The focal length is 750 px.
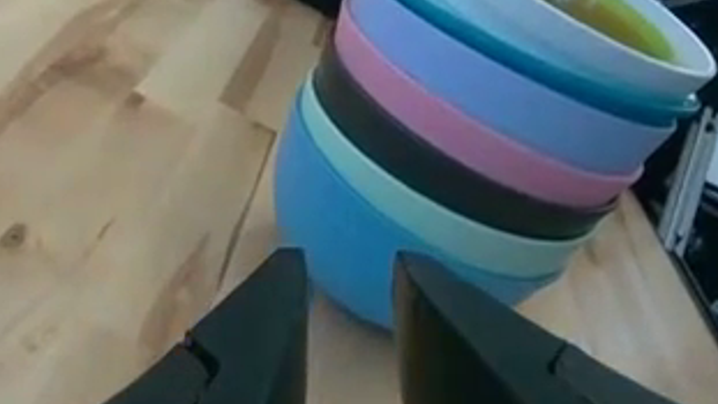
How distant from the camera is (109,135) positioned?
0.298 metres

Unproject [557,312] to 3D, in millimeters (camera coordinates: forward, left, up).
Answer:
(376, -94, -53)

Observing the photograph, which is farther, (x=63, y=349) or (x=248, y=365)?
(x=63, y=349)

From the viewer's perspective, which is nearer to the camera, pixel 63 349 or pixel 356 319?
pixel 63 349

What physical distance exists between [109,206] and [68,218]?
18mm

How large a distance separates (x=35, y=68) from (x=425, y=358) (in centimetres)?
27.0

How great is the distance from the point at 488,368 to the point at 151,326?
18.7 centimetres

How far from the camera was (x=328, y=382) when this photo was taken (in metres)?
0.264

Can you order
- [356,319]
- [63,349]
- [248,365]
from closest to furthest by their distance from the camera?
[248,365] < [63,349] < [356,319]

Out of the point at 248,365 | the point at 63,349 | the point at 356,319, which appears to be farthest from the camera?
the point at 356,319

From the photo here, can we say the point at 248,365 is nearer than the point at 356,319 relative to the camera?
Yes

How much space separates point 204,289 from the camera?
0.264 m

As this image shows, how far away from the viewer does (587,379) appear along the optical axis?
70 millimetres

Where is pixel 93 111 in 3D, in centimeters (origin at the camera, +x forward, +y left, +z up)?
(30.2, 11.1, 3.8)

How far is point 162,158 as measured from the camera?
0.305 m

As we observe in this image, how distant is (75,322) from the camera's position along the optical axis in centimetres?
23.1

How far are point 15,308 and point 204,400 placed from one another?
0.186 m

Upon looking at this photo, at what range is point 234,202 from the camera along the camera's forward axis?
1.011ft

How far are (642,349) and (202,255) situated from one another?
0.236m

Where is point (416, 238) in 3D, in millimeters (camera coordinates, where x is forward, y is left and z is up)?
(256, -19, -12)

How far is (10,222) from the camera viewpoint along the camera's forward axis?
0.242m

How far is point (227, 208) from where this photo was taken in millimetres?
303

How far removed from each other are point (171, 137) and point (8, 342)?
0.126 meters
